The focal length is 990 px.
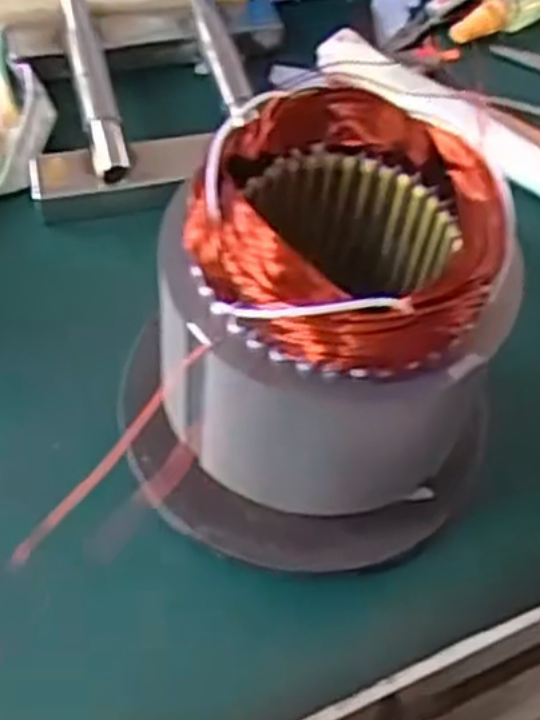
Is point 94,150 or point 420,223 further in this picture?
point 94,150

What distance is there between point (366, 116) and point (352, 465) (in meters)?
0.156

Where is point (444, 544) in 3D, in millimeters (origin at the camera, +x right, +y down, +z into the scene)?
(87, 91, 499)

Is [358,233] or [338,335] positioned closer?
[338,335]

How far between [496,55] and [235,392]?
44.5 centimetres

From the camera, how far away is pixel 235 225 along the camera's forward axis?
389mm

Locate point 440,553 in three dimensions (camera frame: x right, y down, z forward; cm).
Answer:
(8.5, 9.6, 49.9)

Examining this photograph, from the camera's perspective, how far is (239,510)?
50.6cm

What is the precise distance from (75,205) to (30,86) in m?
0.112

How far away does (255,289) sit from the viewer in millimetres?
389

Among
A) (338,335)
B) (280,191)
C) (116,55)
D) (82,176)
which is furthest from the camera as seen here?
(116,55)

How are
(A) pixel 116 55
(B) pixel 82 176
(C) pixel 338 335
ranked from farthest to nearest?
(A) pixel 116 55
(B) pixel 82 176
(C) pixel 338 335

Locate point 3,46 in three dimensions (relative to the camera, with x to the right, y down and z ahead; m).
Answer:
(-0.183, -0.216, 0.666)

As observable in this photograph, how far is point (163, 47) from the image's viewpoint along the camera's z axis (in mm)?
696

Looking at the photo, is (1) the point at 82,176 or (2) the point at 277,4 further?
(2) the point at 277,4

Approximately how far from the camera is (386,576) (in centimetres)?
50.1

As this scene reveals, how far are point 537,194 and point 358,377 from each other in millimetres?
306

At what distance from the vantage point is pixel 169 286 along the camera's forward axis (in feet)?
1.314

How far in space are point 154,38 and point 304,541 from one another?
0.394 metres

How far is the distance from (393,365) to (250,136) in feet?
0.389

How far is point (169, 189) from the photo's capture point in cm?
61.1

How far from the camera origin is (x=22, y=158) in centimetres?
63.2

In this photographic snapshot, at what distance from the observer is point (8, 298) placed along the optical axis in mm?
596
